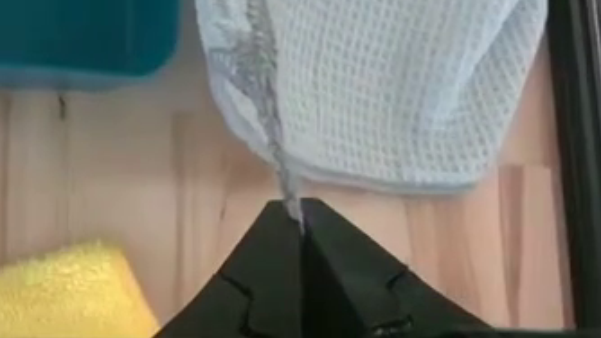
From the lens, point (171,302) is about 0.28 meters away.
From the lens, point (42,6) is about 0.26 meters away.
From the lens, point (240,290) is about 0.07 meters away.
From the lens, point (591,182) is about 0.38 meters away.
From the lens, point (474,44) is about 0.34 meters away.
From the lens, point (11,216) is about 0.25 meters away.
